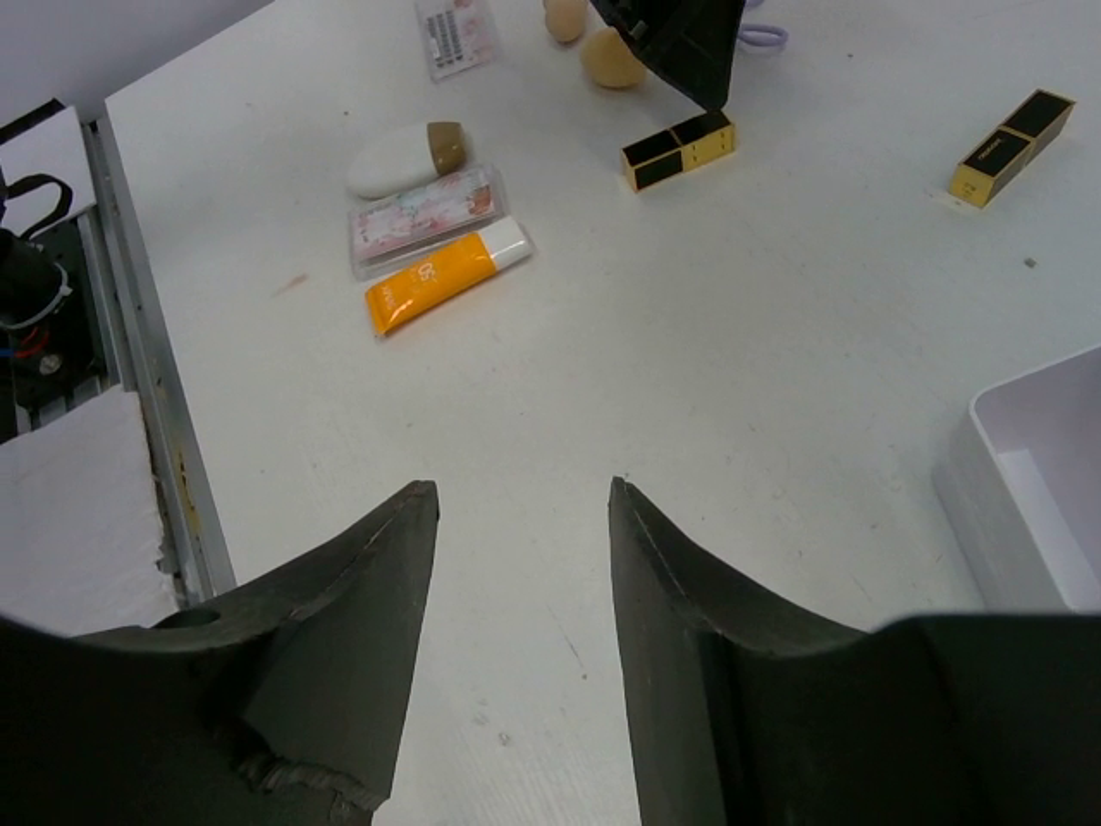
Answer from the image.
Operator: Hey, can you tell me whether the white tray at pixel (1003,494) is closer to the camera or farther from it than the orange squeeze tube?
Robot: closer
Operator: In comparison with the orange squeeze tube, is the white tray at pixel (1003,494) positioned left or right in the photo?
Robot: right
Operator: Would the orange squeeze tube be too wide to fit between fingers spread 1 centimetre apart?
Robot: yes
